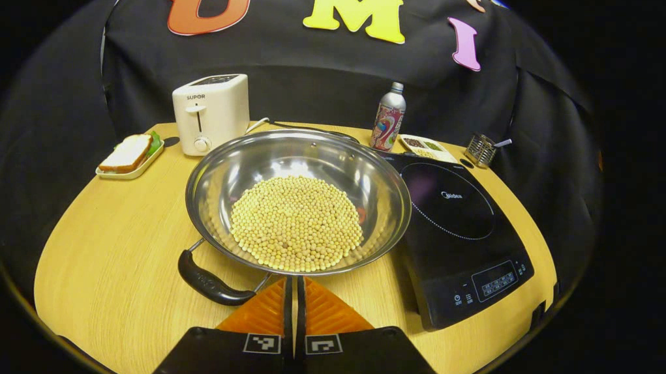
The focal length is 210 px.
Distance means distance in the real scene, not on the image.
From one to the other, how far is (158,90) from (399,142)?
0.756 meters

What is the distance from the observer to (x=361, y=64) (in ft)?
1.773

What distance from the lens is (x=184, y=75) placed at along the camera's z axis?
426 millimetres

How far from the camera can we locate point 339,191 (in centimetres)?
29.6

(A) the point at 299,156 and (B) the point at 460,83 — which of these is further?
(B) the point at 460,83

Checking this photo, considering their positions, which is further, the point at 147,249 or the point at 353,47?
the point at 353,47

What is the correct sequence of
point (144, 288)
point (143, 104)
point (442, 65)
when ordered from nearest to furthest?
point (144, 288) → point (143, 104) → point (442, 65)

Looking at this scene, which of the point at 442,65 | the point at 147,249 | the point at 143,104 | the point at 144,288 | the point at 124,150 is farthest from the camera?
the point at 442,65

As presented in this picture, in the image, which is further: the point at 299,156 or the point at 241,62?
the point at 241,62

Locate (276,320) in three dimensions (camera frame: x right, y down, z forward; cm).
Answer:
(-2.6, 7.8, 8.3)

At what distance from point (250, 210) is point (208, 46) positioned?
585 millimetres

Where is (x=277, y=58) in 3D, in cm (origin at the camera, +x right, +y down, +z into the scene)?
(-14.2, -42.7, 48.2)

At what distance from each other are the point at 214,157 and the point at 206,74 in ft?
1.517

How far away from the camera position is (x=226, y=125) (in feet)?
1.023

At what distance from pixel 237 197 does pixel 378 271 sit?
20.3cm

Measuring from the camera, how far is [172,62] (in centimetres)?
38.0

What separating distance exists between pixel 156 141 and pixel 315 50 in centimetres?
50.5

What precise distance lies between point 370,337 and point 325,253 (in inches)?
5.90

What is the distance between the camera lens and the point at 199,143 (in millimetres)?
302

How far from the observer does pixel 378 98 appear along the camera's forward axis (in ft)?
2.051

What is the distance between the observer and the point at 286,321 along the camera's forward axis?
3.29 inches

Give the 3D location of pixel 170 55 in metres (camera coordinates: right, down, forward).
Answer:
(-0.466, -0.472, 0.362)

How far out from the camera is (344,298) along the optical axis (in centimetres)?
18.1
